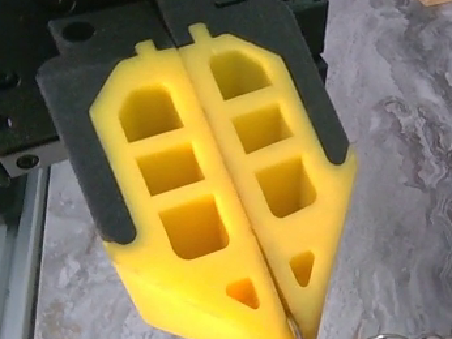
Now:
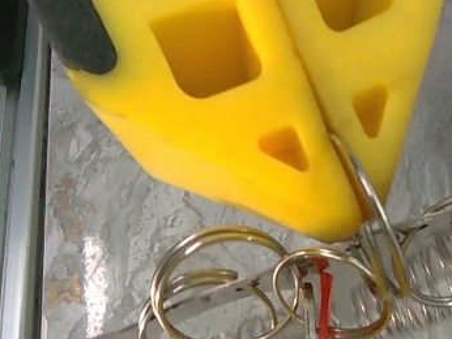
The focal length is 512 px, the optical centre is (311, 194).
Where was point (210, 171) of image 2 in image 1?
moved
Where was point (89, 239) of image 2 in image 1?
out of view
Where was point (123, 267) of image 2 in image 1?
out of view
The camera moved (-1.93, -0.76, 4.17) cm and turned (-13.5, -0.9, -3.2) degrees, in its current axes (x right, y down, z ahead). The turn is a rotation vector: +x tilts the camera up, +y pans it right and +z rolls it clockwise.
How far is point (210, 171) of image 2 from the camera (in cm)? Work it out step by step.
Match in image 1: it moved, so can't triangulate
Estimated depth ~ 6.2 cm
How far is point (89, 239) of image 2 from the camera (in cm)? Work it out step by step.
Match in image 1: out of view, so can't triangulate
Estimated depth ~ 25.8 cm
